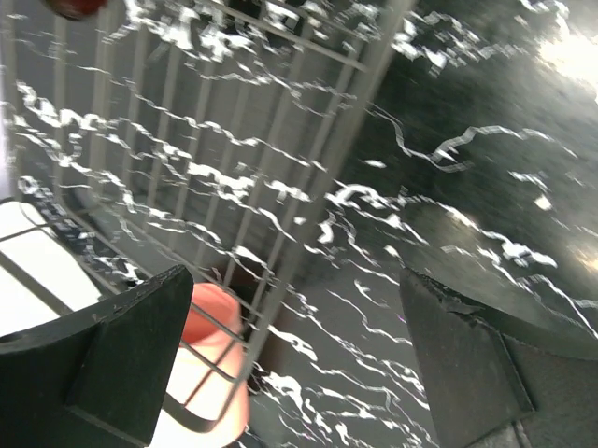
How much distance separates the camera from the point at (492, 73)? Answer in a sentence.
The distance from the camera to the point at (492, 73) is 18.8 centimetres.
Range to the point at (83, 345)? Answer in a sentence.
The point at (83, 345) appears at a camera distance of 7.4 centimetres.
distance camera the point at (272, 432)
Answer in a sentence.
By my estimate, the point at (272, 432) is 36.4 centimetres from the camera.
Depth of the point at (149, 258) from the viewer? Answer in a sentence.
By my estimate, the point at (149, 258) is 36.6 centimetres from the camera.
